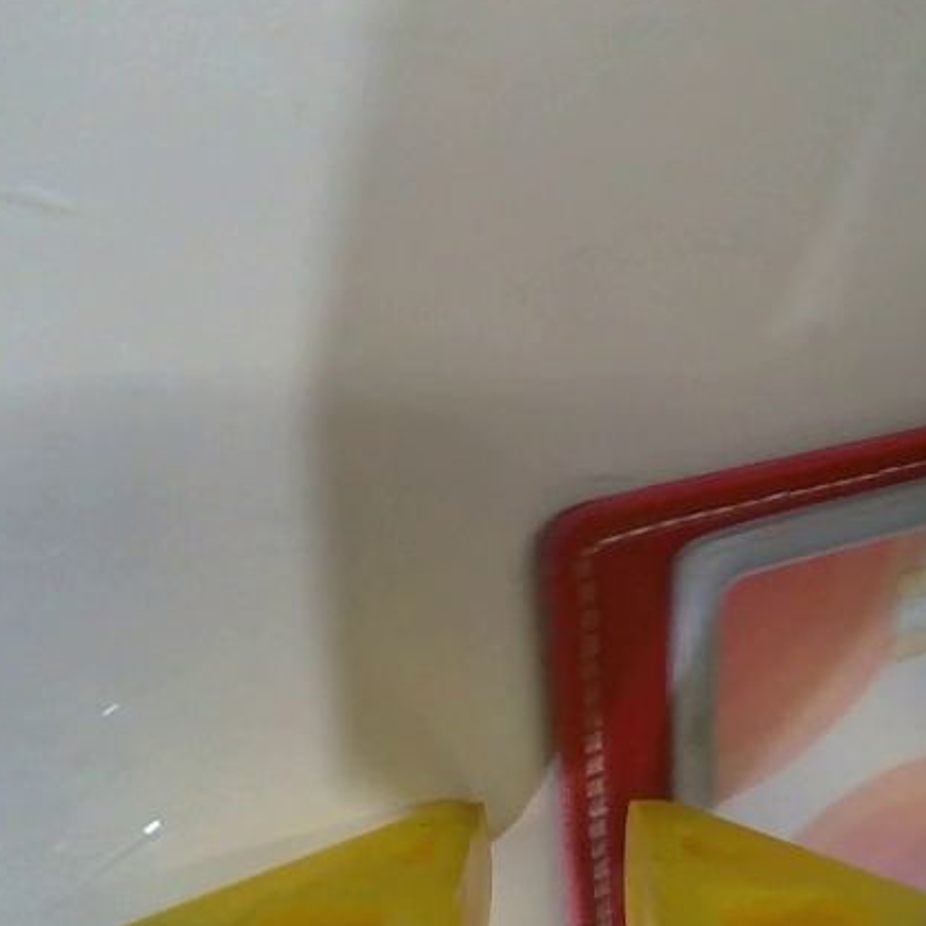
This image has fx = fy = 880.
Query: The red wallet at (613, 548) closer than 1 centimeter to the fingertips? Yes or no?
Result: No.
